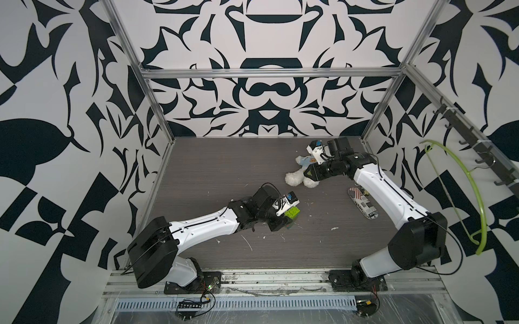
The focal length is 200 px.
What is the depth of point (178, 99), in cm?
106.9
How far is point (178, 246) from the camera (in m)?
0.428
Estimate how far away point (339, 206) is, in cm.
96.2
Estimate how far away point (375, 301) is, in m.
0.722
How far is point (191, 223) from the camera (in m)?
0.485
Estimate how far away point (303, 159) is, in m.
1.067
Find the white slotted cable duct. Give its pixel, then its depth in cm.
(286, 301), 72.0 cm
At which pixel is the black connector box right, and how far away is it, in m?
(364, 307), 0.738 m
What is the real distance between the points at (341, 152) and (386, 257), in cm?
31.1
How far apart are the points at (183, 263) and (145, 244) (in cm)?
17.9
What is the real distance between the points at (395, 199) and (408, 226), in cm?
7.4
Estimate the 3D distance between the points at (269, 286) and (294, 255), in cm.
14.8
